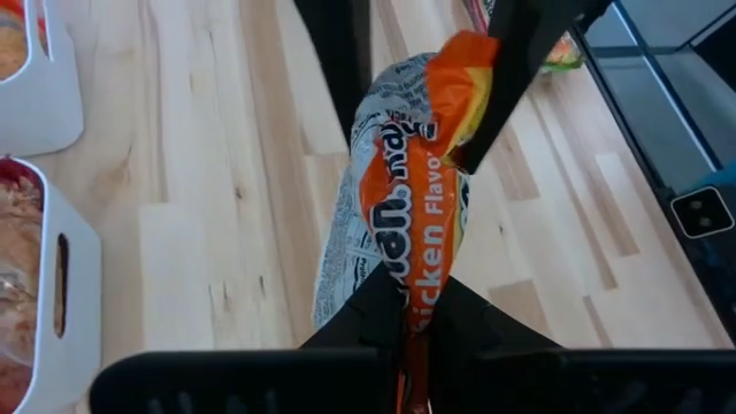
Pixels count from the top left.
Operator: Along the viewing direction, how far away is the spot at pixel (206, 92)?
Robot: 33.6 centimetres.
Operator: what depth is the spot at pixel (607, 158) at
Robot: 40.6 centimetres.
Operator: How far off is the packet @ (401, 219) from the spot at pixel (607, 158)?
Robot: 41.6 centimetres.
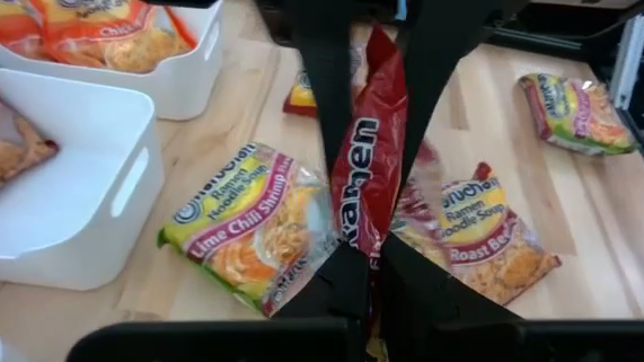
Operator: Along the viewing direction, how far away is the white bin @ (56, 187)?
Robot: 31.6 centimetres.
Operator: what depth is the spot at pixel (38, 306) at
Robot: 26.1 centimetres.
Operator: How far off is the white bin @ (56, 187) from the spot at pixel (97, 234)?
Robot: 12.1 centimetres.
